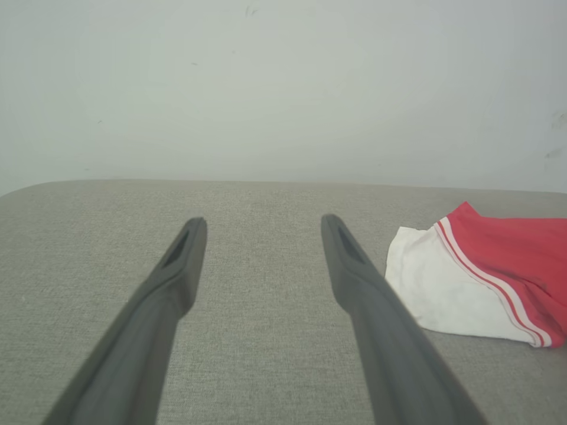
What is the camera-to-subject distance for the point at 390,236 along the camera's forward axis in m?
0.363

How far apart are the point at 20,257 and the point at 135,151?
371 millimetres

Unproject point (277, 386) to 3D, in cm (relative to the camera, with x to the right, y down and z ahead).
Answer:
(-0.5, 12.5, 21.0)

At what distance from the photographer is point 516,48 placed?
22.32 inches

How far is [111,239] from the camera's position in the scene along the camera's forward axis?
32.9 cm

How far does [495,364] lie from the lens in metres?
0.234

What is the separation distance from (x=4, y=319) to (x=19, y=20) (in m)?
0.549

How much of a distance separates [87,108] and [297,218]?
0.503 m

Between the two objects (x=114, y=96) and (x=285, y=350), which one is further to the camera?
(x=114, y=96)

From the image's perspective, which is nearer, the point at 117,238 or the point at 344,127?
the point at 117,238

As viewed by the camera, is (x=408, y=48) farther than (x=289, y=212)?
Yes

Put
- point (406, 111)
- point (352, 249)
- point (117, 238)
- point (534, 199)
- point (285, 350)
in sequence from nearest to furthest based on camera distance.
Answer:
1. point (352, 249)
2. point (285, 350)
3. point (117, 238)
4. point (534, 199)
5. point (406, 111)

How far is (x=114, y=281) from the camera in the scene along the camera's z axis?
276 mm

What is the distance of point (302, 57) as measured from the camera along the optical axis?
1.793ft

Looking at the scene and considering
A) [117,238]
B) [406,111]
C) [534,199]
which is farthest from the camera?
[406,111]

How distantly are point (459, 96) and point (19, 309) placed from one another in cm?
78.8

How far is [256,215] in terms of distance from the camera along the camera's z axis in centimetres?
38.6

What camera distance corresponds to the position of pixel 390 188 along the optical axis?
50.2 cm

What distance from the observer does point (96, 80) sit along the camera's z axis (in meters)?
0.537

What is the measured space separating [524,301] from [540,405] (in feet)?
0.290

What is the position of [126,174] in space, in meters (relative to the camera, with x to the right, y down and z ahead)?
(-0.358, -0.087, 0.643)

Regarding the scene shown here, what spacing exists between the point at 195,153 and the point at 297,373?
527 millimetres

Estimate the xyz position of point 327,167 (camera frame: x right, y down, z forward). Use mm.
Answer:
(102, -106, 673)
